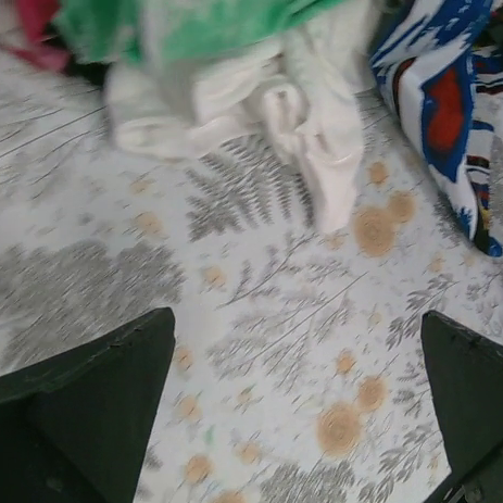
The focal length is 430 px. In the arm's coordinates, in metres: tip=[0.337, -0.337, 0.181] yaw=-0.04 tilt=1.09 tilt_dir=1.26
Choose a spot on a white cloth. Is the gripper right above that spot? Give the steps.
White cloth: at (277, 109)
Going straight down, the gripper lands at: (184, 323)
Offset right in the image: about 0.046 m
Offset up in the image: about 0.151 m
Image right, in the arm's axes = (cos(yaw), sin(yaw)) = (cos(-0.04), sin(-0.04)) = (0.999, -0.040)
Image up, in the arm's axes = (-sin(yaw), cos(yaw)) = (0.040, 0.999)
Move = offset right * image right + offset up * image up = 0.046 * (0.999, -0.040) + 0.151 * (0.040, 0.999) = (0.052, 0.149) m
Target = tip + move = (0.337, -0.337) + (0.052, 0.149) = (0.389, -0.188) m
Distance to move = sqrt(0.052^2 + 0.149^2) = 0.158 m
Lined up (within 0.02 m)? 0.158 >= 0.02, so no
